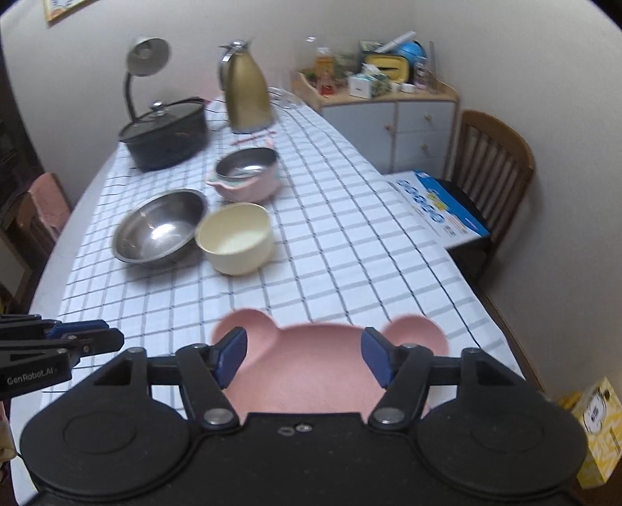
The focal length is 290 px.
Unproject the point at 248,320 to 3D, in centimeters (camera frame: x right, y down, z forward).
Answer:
(-5.9, 5.6, 29.1)

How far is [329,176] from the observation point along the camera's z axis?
0.564 metres

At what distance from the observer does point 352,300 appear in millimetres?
366

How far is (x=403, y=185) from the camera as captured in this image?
100.3cm

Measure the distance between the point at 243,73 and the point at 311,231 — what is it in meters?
0.530

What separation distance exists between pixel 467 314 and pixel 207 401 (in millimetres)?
359

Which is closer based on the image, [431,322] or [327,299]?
[431,322]

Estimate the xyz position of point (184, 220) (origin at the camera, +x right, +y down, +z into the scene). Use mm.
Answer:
(-224, -84, 496)

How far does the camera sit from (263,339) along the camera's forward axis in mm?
286

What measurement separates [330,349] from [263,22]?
1160 millimetres

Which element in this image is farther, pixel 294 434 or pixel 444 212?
pixel 444 212

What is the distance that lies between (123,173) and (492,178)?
121.0 cm

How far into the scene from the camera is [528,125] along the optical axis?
2.068 feet

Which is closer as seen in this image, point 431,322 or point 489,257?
point 431,322

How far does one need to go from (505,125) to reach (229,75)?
868mm

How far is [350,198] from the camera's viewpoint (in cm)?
50.9

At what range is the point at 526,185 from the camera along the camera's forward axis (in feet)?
2.044

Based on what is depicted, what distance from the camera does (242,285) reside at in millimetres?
396

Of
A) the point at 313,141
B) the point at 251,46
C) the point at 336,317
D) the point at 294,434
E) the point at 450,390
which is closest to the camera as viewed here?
the point at 294,434

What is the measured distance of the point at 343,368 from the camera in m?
0.282

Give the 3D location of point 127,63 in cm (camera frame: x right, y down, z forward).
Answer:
(-51.7, -58.9, 56.2)

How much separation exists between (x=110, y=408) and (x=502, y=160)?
43.35 inches

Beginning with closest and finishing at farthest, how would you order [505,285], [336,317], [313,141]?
1. [336,317]
2. [313,141]
3. [505,285]
